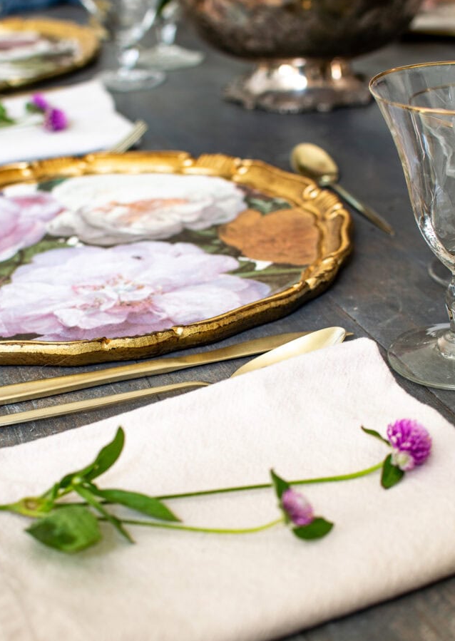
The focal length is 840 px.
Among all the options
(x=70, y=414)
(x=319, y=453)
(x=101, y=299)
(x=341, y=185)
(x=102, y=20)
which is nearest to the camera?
(x=319, y=453)

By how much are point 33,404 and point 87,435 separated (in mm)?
86

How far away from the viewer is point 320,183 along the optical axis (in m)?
0.80

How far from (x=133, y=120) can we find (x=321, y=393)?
0.70m

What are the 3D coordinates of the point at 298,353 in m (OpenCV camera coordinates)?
(0.04, 0.02, 0.49)

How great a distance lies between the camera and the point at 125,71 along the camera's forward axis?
1.26m

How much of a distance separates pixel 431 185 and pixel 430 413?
0.14 meters

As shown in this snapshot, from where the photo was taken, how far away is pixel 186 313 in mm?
552

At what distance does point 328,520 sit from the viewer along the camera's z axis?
1.14ft

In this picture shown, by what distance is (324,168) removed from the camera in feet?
2.66

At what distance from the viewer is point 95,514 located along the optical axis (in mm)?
355

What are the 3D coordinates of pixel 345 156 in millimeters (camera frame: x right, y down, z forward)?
(124, -173, 888)

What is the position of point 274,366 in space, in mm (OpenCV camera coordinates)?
(25, 25, 444)

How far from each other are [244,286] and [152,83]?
720 millimetres

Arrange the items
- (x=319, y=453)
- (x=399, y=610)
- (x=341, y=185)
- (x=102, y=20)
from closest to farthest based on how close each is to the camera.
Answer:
(x=399, y=610) → (x=319, y=453) → (x=341, y=185) → (x=102, y=20)

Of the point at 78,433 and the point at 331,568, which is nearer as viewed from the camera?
the point at 331,568

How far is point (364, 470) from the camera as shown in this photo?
38cm

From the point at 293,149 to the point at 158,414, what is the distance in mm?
528

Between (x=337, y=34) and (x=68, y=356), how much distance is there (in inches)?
24.4

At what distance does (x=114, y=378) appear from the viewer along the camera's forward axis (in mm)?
492

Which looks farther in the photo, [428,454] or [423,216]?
[423,216]

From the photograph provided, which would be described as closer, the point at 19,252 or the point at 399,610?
the point at 399,610

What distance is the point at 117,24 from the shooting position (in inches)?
47.2
